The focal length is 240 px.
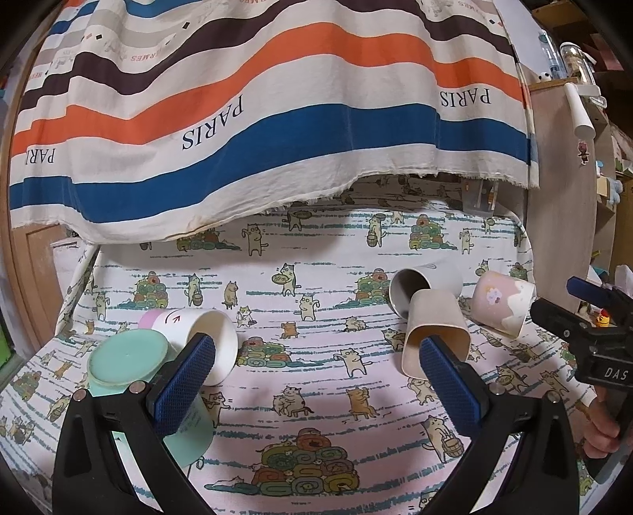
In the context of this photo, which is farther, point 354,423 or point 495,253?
point 495,253

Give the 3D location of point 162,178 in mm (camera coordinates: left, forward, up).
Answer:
(225, 291, 127)

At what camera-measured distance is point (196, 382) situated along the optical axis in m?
0.087

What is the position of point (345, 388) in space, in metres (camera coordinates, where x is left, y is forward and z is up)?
(-0.030, 0.219, -0.123)

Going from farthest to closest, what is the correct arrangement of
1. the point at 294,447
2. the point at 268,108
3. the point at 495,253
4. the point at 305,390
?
the point at 495,253 → the point at 268,108 → the point at 305,390 → the point at 294,447

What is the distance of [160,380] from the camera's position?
0.069 meters

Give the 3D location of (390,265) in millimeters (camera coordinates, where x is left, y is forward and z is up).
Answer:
(-128, 404, -2)

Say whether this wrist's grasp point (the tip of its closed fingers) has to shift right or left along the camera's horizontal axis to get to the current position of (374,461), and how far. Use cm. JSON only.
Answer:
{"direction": "right", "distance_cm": 4.5}

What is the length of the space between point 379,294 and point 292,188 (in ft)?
0.771

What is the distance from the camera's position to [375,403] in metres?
0.195

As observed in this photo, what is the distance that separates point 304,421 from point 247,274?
0.250 m

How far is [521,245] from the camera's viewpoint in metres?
0.423

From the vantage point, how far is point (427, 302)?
9.71 inches

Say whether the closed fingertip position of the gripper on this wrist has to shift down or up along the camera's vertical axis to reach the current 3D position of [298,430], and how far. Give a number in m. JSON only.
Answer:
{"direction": "down", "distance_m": 0.103}

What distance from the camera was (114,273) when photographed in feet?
1.096

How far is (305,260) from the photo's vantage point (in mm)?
387

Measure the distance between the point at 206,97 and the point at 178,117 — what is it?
5.4cm

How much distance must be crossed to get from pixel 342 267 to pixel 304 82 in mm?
282

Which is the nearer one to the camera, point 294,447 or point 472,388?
point 472,388

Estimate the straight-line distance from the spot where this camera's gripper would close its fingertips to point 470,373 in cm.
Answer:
8.4

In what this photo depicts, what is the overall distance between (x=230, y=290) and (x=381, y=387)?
0.267 metres

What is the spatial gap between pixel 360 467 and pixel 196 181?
1.192ft

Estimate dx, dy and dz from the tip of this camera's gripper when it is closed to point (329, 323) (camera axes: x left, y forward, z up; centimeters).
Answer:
(-2.0, 21.4, -4.9)

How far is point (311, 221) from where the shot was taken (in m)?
0.377

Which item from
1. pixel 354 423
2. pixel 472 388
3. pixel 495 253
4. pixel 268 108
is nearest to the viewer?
pixel 472 388

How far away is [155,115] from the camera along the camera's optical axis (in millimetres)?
276

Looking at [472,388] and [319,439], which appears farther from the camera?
[319,439]
